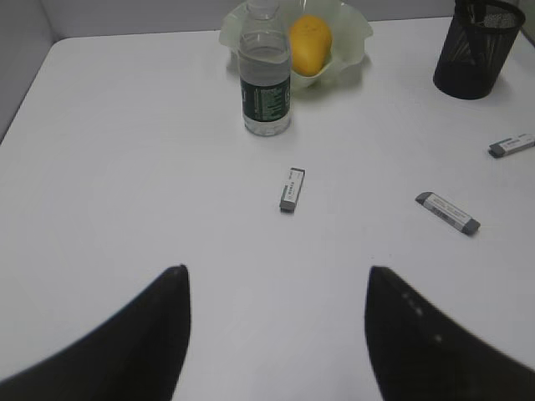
<question>To keep a tool well away from the bottle at pixel (264, 45), on which side of the eraser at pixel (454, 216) should it wait, left or right in the image?</question>
<answer>right</answer>
<question>For a person facing the camera, which one is on their left, the eraser or the bottle at pixel (264, 45)?</question>
<answer>the eraser</answer>
<question>If the items were listed from top to bottom as they appear in the image, would the eraser come before the bottle at pixel (264, 45)?</question>
<answer>no</answer>
